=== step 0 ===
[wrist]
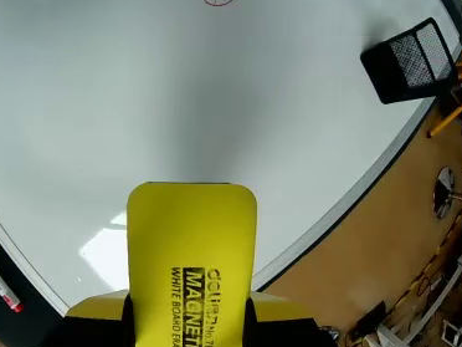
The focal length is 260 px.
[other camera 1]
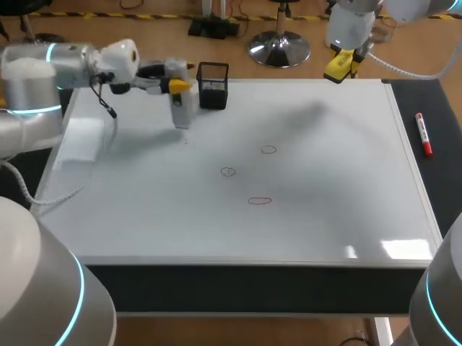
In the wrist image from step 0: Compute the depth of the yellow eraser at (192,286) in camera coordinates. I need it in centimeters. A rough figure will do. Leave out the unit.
9
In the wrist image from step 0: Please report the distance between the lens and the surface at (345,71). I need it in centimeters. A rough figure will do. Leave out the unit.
28
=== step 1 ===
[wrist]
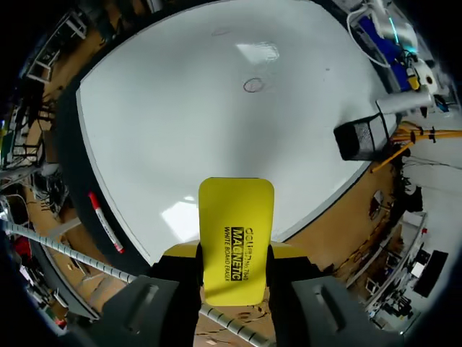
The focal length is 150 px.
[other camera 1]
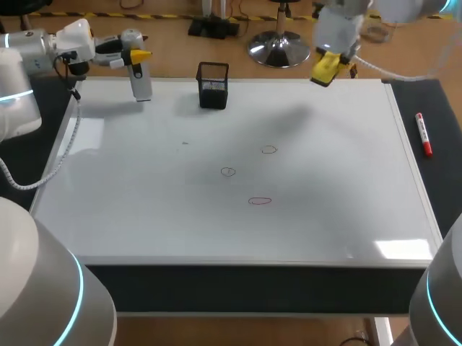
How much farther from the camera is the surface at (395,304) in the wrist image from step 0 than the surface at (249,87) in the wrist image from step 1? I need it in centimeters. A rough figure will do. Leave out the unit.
124
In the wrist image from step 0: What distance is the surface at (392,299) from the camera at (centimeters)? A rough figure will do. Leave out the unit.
145
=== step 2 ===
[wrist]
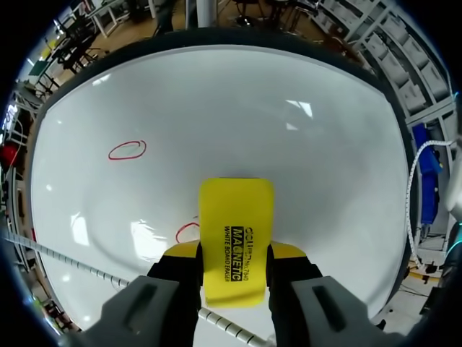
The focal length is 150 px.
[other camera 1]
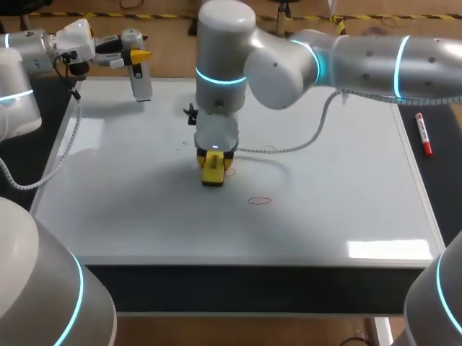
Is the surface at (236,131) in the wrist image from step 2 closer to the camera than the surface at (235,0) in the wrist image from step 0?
yes
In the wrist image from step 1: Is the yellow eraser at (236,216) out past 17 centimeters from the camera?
no
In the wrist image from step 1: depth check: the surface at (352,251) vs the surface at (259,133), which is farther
surface at (352,251)
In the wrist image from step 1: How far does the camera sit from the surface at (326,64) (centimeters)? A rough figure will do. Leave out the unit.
24
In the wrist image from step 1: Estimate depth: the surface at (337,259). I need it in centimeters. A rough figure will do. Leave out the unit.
127
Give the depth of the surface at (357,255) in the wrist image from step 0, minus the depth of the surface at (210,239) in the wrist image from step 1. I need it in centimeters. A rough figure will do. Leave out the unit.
123
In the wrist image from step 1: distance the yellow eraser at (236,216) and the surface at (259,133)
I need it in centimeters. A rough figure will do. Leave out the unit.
19
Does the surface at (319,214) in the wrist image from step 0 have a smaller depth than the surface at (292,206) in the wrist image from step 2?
no
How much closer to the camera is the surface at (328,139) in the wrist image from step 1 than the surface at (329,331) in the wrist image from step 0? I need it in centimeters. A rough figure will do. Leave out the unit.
103
